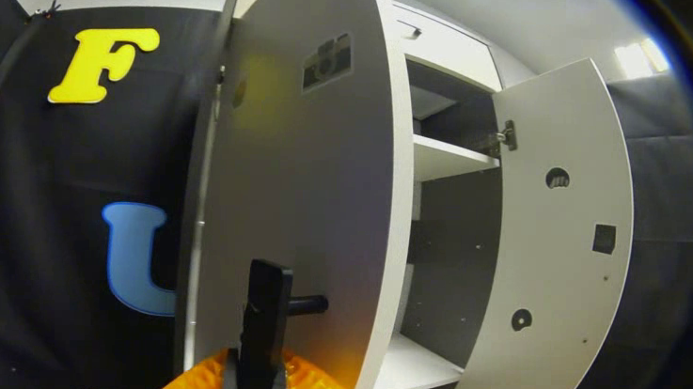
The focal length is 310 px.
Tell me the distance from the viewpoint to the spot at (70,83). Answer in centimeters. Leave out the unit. 46.4
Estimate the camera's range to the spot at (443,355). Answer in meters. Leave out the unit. 0.523
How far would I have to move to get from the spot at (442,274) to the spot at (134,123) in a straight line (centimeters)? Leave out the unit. 78.2
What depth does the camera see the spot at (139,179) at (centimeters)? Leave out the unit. 53.5
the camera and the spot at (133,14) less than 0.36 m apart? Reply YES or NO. NO
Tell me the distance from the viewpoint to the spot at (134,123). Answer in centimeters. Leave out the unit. 54.0
